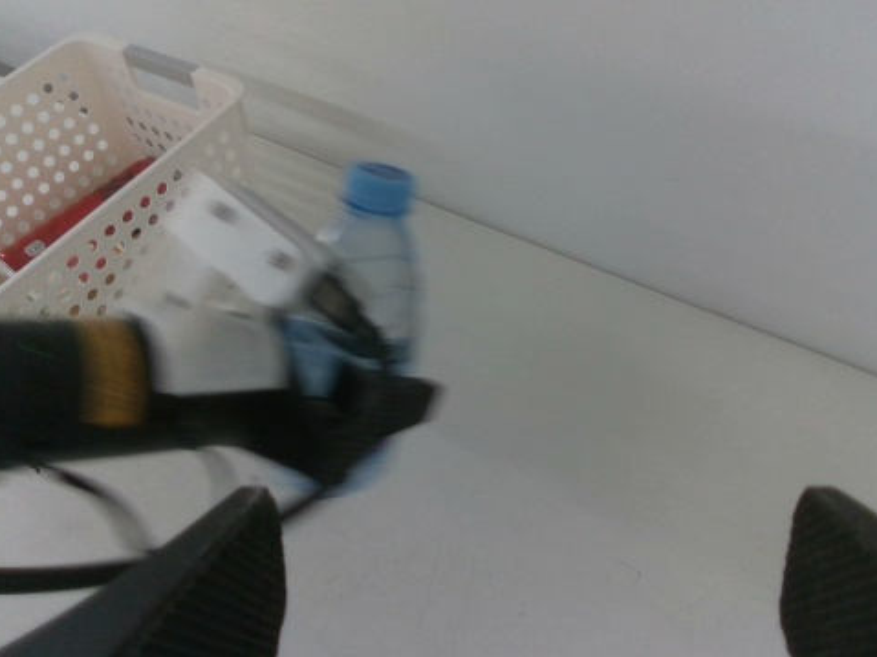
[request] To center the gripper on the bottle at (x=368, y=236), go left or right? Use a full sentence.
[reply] To reach the bottle at (x=368, y=236), the hand has to go left.
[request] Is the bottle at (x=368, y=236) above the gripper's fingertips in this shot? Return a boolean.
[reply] True.
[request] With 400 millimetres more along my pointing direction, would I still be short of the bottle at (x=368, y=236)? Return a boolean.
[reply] False
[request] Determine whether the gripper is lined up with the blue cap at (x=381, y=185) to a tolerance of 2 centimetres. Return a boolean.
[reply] False
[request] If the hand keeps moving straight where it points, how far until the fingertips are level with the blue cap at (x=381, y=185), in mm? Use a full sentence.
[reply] The remaining forward travel before the fingers are even with the blue cap at (x=381, y=185) is 241 millimetres.
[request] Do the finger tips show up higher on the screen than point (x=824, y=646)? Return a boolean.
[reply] True.
